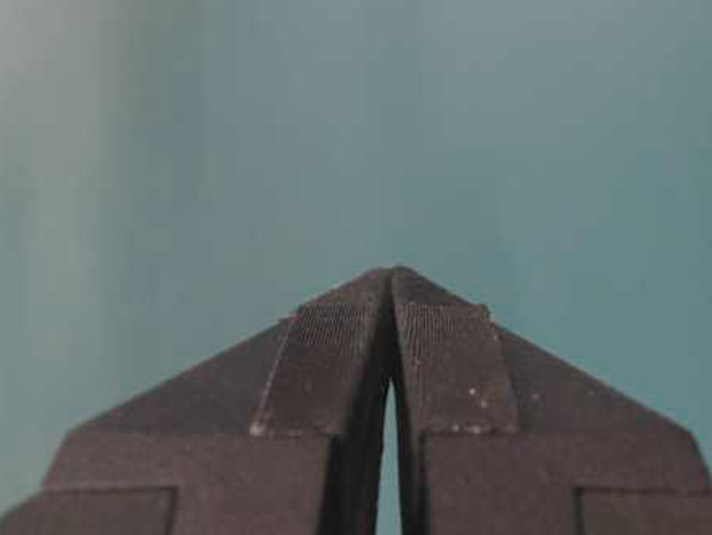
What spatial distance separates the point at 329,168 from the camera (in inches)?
12.00

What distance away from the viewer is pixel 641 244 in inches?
11.56

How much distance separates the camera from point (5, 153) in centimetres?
28.7

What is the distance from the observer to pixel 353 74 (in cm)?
31.2

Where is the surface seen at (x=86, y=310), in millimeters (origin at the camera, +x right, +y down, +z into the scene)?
(-74, 12, 289)

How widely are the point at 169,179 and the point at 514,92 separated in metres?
0.10

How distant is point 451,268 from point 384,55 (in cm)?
6.8

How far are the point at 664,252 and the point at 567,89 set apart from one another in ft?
0.19

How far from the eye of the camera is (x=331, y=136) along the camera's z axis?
307 millimetres

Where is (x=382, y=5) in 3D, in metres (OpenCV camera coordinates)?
(0.008, -0.079, 0.317)

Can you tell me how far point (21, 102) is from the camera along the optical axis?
0.943 feet

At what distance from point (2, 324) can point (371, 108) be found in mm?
120

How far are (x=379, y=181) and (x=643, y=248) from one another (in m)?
0.08

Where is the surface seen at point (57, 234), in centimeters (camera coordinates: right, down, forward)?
(-8.1, -0.9, 28.9)

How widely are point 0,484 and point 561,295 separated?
0.525 feet

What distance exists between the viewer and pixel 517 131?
0.31 m

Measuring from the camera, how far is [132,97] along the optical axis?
0.965 feet

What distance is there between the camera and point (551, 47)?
31.6cm
